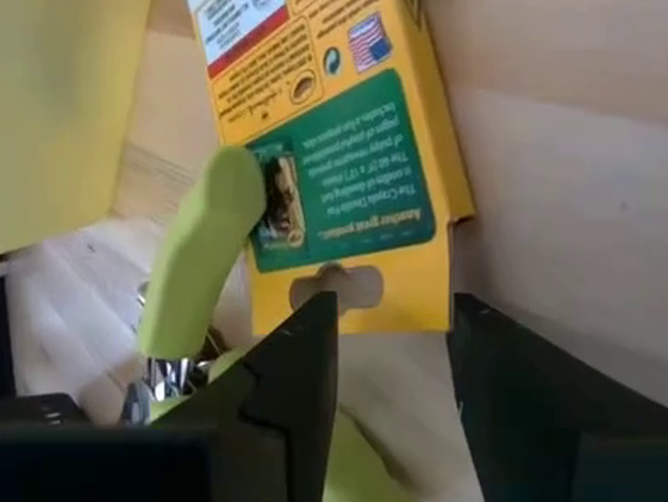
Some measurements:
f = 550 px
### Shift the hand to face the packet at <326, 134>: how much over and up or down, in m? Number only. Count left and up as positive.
+0.014, +0.031

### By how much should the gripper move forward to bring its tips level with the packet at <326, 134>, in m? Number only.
0.023

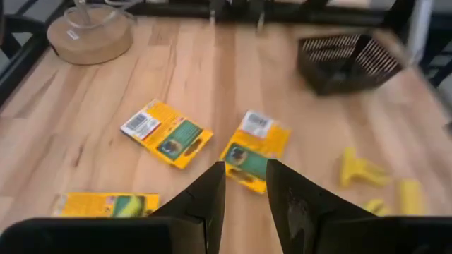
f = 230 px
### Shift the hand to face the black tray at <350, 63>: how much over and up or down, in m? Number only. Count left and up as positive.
-0.232, +0.024

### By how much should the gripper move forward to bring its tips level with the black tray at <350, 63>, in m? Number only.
0.372

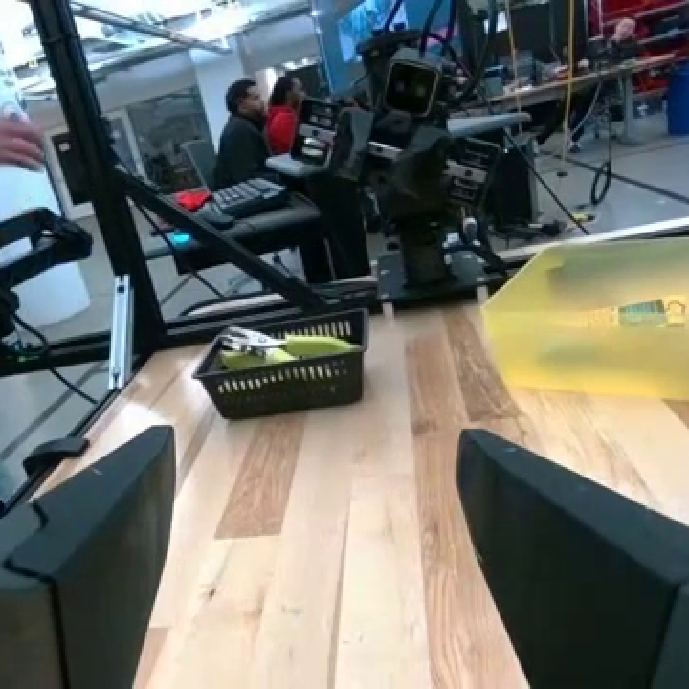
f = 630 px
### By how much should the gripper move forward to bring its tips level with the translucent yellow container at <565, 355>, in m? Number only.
0.344

